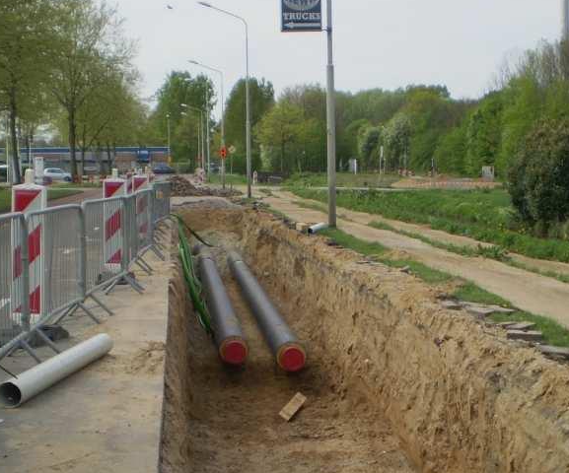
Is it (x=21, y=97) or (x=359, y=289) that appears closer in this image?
(x=359, y=289)

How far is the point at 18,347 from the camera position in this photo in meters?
8.59

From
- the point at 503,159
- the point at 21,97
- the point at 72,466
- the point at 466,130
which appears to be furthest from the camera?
the point at 466,130

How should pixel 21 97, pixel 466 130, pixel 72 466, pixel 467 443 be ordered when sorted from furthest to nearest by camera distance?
pixel 466 130
pixel 21 97
pixel 467 443
pixel 72 466

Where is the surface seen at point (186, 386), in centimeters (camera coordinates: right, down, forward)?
(-112, 173, 1136)

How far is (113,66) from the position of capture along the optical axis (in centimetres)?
6335

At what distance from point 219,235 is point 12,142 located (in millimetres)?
20193

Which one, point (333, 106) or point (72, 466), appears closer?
point (72, 466)

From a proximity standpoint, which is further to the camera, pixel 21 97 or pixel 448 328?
pixel 21 97

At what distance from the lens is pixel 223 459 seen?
992 centimetres

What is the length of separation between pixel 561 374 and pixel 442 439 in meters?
1.96

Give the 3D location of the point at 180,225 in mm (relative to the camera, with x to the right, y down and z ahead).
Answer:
(-2839, -307, 27330)

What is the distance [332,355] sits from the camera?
13460 millimetres

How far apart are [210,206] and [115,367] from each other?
90.3 feet

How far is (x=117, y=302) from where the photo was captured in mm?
12861

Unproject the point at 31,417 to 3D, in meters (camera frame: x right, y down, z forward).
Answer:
(-1.79, 1.28, 6.97)

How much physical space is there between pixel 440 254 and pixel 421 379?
31.3 ft

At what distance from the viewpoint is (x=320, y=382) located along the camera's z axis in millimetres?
12918

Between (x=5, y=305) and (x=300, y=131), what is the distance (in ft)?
239

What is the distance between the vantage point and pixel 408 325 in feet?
34.1

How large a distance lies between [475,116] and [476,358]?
196 feet

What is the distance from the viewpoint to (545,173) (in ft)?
74.0

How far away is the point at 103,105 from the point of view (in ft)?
208
